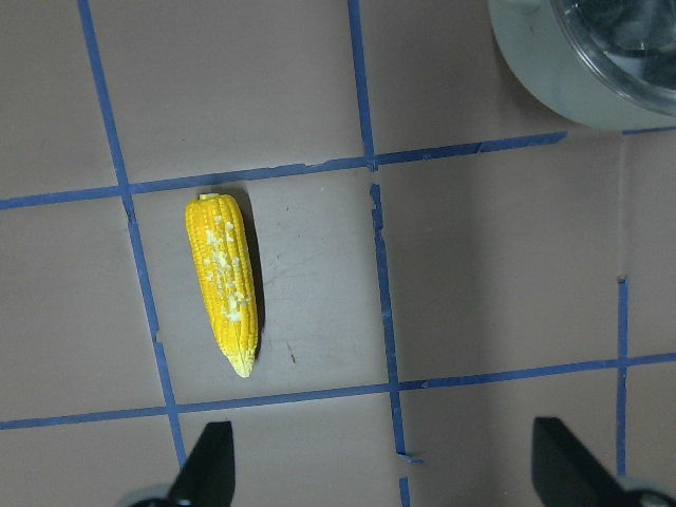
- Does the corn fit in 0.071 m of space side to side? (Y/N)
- Y.
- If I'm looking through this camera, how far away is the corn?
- Roughly 0.431 m.
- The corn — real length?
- 0.183 m, roughly.
